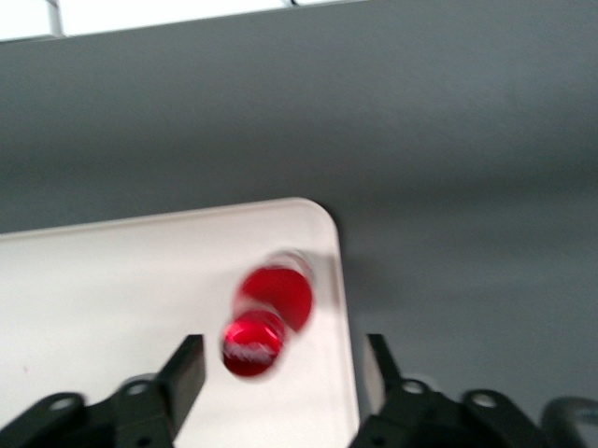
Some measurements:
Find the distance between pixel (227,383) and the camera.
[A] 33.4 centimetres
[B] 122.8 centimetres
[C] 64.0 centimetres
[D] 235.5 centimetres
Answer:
A
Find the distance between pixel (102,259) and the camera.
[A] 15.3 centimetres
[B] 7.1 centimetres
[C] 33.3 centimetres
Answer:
C
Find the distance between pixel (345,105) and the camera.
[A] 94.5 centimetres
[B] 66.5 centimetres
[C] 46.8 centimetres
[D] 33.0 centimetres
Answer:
D
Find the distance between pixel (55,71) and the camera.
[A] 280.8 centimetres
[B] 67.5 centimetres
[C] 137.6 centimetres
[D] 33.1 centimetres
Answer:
D
